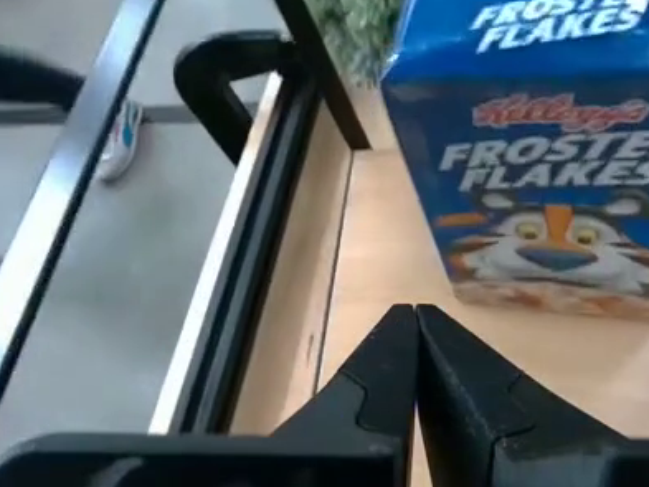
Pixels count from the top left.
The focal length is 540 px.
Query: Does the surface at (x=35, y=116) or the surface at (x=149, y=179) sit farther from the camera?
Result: The surface at (x=35, y=116).
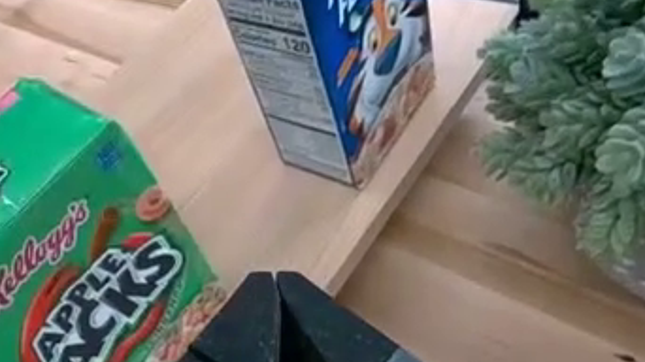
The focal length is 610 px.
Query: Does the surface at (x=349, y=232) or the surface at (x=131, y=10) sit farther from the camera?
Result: The surface at (x=131, y=10).
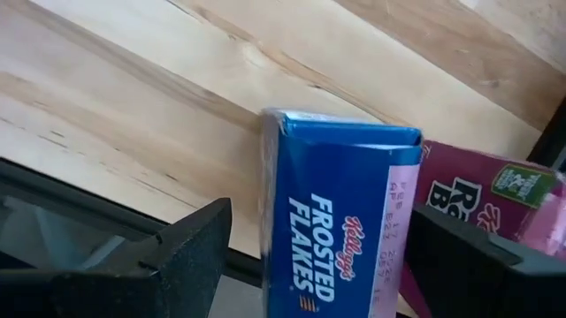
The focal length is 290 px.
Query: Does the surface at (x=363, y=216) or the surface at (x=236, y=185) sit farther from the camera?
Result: The surface at (x=236, y=185).
